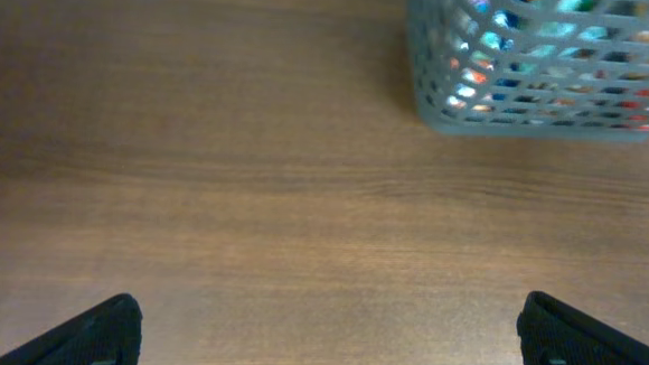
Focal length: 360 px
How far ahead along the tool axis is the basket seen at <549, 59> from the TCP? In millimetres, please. 242 millimetres.
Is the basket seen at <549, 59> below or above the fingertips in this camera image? Above.
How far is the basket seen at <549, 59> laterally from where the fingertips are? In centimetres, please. 17.1 centimetres to the right.
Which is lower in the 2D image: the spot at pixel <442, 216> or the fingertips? The fingertips.
